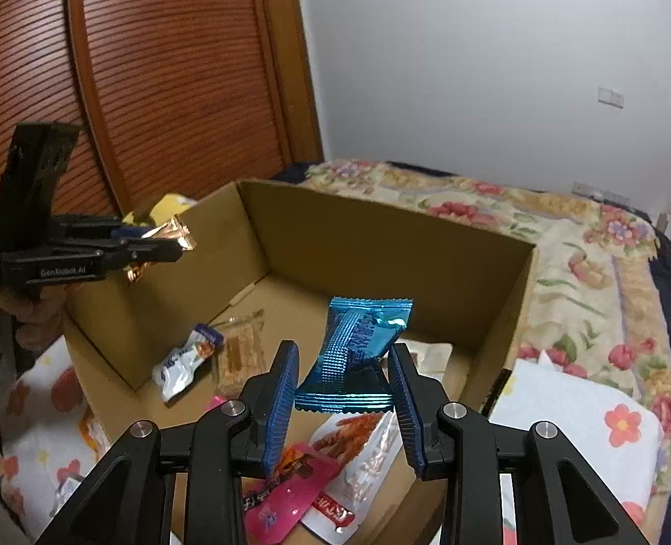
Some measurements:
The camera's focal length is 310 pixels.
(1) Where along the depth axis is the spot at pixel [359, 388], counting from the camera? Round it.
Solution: Approximately 4in.
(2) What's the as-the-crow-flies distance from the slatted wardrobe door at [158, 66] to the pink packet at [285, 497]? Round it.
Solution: It's about 40in.
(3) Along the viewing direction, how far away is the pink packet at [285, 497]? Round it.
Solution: Estimated at 6in.
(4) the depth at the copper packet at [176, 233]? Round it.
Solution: 9in or so.
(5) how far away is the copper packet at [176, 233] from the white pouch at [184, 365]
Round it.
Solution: roughly 5in
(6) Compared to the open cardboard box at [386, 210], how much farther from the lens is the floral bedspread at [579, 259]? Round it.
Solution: 18in farther.
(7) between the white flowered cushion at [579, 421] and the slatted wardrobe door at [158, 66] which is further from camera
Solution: Probably the slatted wardrobe door.
